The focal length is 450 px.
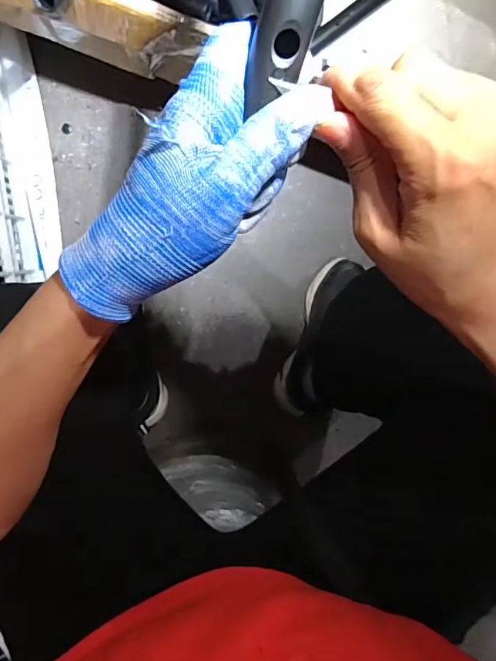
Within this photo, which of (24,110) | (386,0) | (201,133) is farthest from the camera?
(24,110)

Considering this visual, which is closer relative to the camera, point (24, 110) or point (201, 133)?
point (201, 133)

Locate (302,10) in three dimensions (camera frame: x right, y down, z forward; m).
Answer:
(0.019, -0.122, 0.171)

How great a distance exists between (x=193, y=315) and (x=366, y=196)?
567 millimetres

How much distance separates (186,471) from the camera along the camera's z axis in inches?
26.81

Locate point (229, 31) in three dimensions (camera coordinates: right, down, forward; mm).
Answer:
(-9, -125, 183)

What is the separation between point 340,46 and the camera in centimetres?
55.5

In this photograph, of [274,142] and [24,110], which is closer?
[274,142]

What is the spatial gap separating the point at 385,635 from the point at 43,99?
78.6 centimetres

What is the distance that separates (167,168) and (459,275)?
0.12m

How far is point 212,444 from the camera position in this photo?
29.40 inches

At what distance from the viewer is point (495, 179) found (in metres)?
0.17

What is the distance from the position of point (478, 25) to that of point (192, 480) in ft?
2.27

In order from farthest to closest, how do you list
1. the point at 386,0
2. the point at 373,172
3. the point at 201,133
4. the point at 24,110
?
the point at 24,110
the point at 386,0
the point at 373,172
the point at 201,133

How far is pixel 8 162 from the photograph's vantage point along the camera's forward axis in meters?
0.64

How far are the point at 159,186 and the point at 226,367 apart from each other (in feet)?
2.01

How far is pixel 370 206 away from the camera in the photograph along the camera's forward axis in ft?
0.65

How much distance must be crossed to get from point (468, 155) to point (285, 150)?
0.209 feet

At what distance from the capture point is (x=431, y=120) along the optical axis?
6.56 inches

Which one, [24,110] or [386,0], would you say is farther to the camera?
[24,110]

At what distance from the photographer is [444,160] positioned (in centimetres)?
16.5

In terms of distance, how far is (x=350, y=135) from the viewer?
18.6 centimetres

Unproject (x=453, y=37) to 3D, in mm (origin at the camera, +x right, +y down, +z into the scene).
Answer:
(242, -357, 574)
